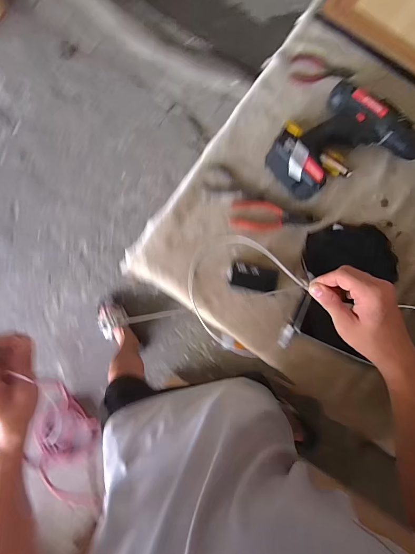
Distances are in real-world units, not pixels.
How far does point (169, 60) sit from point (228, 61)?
279 millimetres

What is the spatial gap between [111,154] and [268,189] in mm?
1081

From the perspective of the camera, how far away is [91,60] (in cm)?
141.1

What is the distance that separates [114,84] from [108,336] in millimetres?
1149

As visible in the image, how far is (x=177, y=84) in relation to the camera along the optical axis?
140.9cm

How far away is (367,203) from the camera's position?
54.7 cm

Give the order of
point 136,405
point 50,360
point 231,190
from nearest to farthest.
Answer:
point 231,190
point 136,405
point 50,360

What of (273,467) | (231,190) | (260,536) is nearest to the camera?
(260,536)

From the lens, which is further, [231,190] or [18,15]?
[18,15]

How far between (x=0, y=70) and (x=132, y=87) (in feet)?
2.011

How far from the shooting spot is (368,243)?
52.9cm

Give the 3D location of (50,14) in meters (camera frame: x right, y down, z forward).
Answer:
(-0.724, -1.210, 1.398)

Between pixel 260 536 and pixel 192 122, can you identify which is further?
pixel 192 122

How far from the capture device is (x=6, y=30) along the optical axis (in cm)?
140.9

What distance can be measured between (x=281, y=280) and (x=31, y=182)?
1323mm

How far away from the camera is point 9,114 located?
1.380m

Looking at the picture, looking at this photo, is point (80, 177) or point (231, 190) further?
point (80, 177)

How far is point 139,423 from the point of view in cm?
55.1

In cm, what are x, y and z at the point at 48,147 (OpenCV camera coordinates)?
(-71.6, -58.0, 136.4)

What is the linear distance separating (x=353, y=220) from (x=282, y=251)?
5.45 inches

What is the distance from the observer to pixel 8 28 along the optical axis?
1408 mm

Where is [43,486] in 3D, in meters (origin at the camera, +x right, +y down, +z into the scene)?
(-0.594, 0.761, 1.100)

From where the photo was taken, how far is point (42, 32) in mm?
1400
